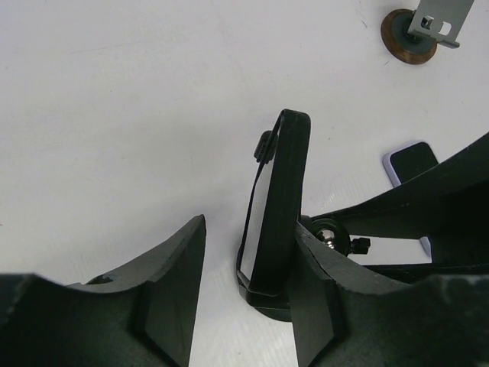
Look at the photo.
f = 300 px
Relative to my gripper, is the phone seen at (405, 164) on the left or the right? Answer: right
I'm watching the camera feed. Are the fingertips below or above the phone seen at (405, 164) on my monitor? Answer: below
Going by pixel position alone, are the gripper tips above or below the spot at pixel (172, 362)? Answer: above
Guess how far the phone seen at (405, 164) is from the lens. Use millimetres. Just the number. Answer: 396
